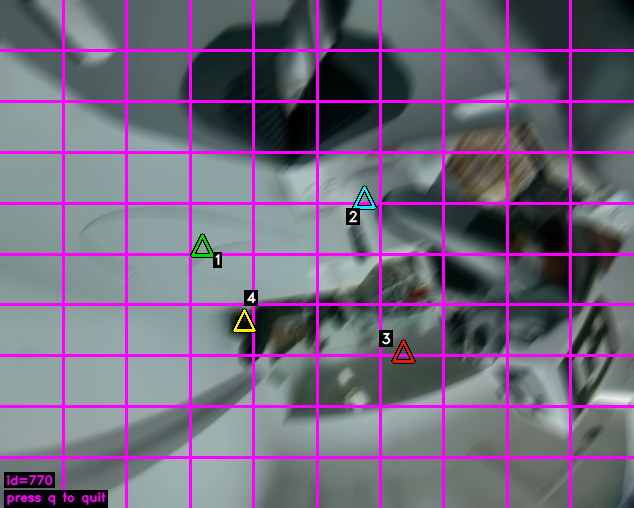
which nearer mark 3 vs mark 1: mark 1
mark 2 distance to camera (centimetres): 13.7
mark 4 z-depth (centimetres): 184.0
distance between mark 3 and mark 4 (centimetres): 530.6
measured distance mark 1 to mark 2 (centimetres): 24.4
